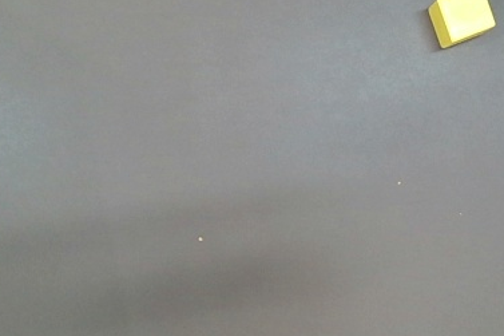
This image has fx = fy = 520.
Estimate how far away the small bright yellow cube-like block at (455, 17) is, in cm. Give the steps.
True span ~ 6.0 cm
Edges: (434, 26), (488, 4)
Apparent span = sqrt((488 - 434)**2 + (26 - 4)**2) = 58 px
Distance from the camera = focal length * true span / apparent span = 520 * 6.0 / 58 = 53.8 cm
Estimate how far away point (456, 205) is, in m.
0.612
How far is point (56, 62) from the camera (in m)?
0.606
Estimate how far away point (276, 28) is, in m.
0.595
